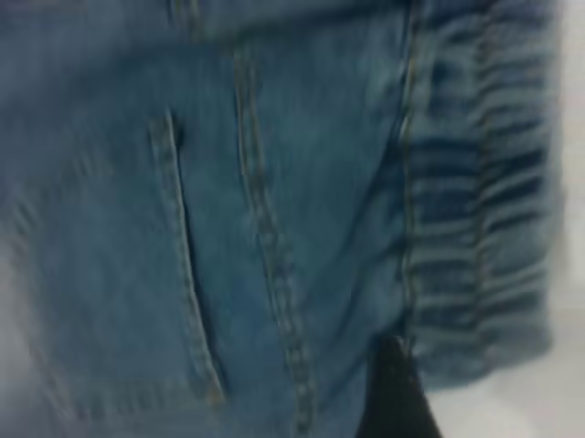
How far is the waistband seen at (475,211) to the back pocket seen at (111,273)? Tell me briefly.
The distance is about 16.9 cm.

Which one is deeper in the image, the back pocket seen at (111,273) or the spot at (328,96)? Tell me briefly.
The back pocket seen at (111,273).

Quick one: depth of the waistband seen at (475,211)? Tell me briefly.
About 17.5 cm.

Can you measure the spot at (54,199) to the spot at (164,411)? Tell me briefly.
Roughly 11.7 cm in a straight line.

Which is at less depth: the spot at (164,411) or the spot at (427,232)? Tell me briefly.
That would be the spot at (427,232).

